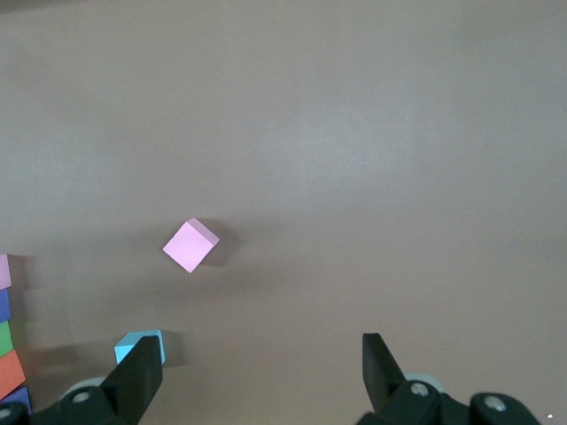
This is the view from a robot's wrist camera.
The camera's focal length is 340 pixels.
1. Looking at the gripper, is the pink block at pixel (193, 241) off to its left or its right?
left
2. Tell me the along-axis distance from the gripper's tips to the pink block at pixel (193, 241). Answer in inches.
15.2
